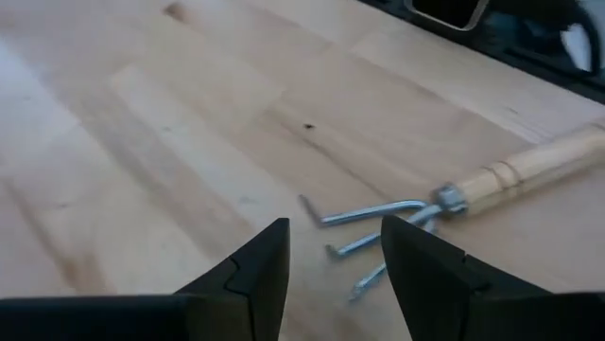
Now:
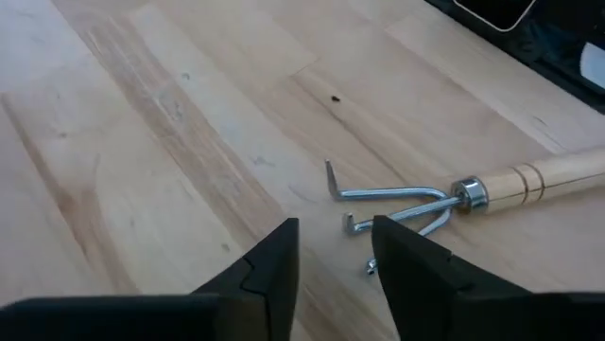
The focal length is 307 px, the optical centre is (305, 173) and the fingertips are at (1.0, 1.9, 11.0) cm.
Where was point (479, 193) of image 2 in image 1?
[457, 199]
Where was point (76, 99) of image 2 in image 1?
[69, 170]
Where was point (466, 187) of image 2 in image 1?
[444, 194]
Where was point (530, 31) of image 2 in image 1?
[492, 25]
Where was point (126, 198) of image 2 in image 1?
[125, 257]
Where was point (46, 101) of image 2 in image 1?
[44, 177]
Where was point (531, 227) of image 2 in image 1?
[516, 223]
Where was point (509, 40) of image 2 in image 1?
[475, 37]
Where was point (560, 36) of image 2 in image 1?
[521, 24]
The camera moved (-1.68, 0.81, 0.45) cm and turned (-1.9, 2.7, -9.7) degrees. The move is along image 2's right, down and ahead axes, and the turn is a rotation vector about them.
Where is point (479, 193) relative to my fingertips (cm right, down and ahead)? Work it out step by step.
Match in image 1: (457, 199)
Lens distortion: small
Without the rotation = (457, 199) rotated by (1.9, -2.7, 9.7) degrees = (433, 212)
Disparity in x = 433 − 479 = -46 px
Pixels from centre = 433 − 305 = 128 px
Depth = (focal length × move right − pixels from centre × move ahead) / disparity = (307 × (-1.68) − 128 × 0.45) / (-46) = (-515.76 − 57.6) / (-46) = -573.36 / (-46) = 12.5 cm
Right of the camera = (x − centre x) × depth / focal length = (479 − 305) × 12.5 / 307 = 7.1 cm
Down from the camera = (y − centre y) × depth / focal length = (193 − 173) × 12.5 / 307 = 0.8 cm
Offset = (right, down, depth) − fingertips = (7.1, 0.8, 12.5) − (1.0, 1.9, 11.0) = (6.1, -1.1, 1.5) cm
Between the fingers? no
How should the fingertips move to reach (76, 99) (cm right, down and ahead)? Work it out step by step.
Match in image 1: (69, 170)
Lens distortion: small
Without the rotation = (69, 170) rotated by (1.9, -2.7, 9.7) degrees = (49, 117)
Disparity in x = 49 − 76 = -27 px
Pixels from centre = 49 − 305 = -256 px
Depth = (focal length × move right − pixels from centre × move ahead) / disparity = (307 × (-1.68) − (-256) × 0.45) / (-27) = (-515.76 − (-115.2)) / (-27) = -400.56 / (-27) = 14.8 cm
Right of the camera ≈ -11.2 cm
Down from the camera ≈ -3.6 cm
Offset = (right, down, depth) − fingertips = (-11.2, -3.6, 14.8) − (1.0, 1.9, 11.0) = (-12.2, -5.5, 3.8) cm
Between the fingers? no
